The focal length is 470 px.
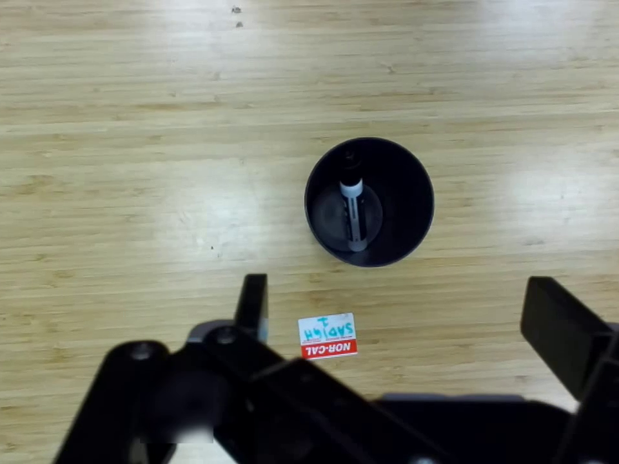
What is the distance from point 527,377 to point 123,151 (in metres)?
0.432

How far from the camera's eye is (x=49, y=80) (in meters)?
0.431

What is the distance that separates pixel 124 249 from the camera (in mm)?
431

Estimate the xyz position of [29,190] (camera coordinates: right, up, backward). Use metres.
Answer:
(-0.253, 0.038, -0.428)

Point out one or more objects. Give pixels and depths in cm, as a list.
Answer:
- marker [354,209]: 37.2 cm

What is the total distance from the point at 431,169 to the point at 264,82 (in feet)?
0.577

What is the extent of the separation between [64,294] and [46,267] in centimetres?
3.0

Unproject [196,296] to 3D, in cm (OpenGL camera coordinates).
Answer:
(-10.4, -5.9, -43.4)

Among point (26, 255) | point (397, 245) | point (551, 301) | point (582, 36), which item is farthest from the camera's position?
point (582, 36)

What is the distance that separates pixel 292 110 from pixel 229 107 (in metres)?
0.058

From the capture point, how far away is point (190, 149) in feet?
1.432

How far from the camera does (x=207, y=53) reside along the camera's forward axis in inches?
17.28

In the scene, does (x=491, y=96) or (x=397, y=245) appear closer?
(x=397, y=245)

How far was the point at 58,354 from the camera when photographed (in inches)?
16.77

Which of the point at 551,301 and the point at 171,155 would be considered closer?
the point at 551,301

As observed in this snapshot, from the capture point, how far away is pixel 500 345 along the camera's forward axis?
0.446 metres

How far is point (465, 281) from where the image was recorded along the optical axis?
1.465 feet

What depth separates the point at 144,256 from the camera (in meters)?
0.432
